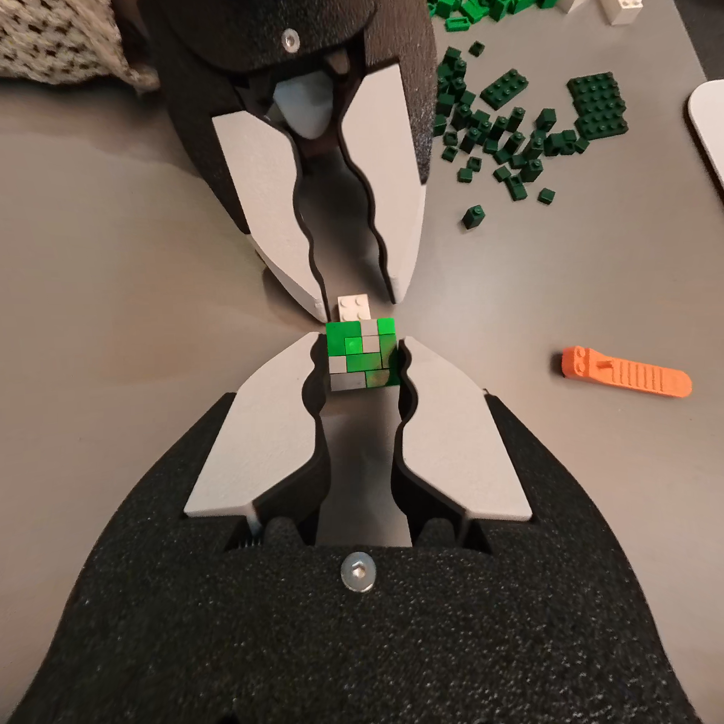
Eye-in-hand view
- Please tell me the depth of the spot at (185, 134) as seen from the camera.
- Maybe 4.5 inches.
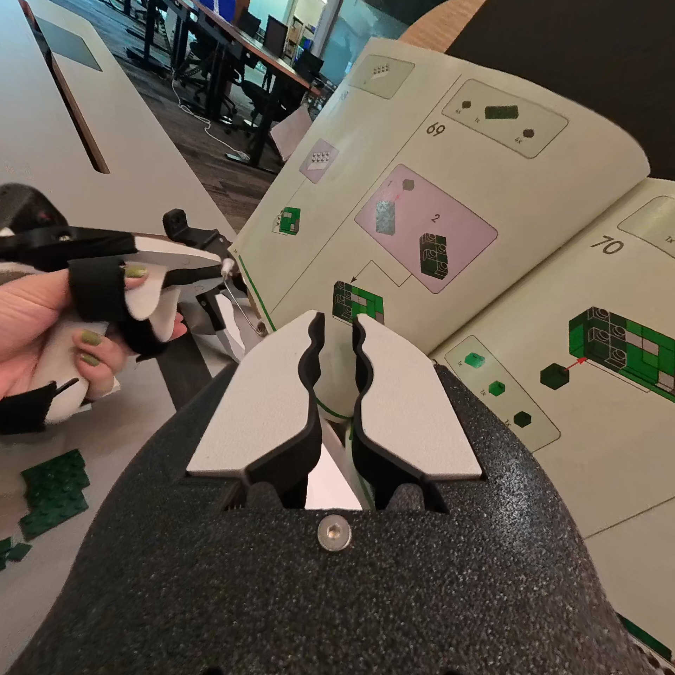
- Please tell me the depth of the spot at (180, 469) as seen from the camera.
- Maybe 2.5 inches.
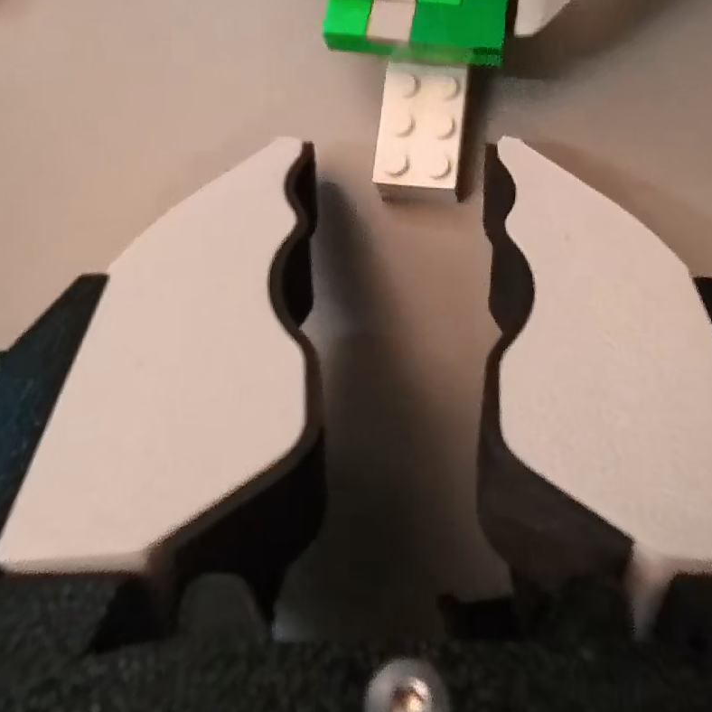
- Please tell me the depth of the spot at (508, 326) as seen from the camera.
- Maybe 4.1 inches.
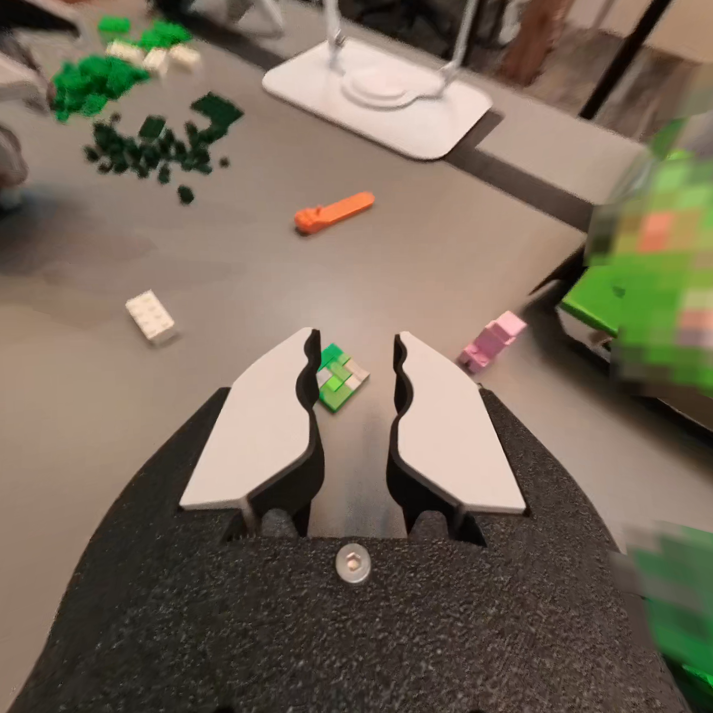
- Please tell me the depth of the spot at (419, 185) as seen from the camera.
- Maybe 11.0 inches.
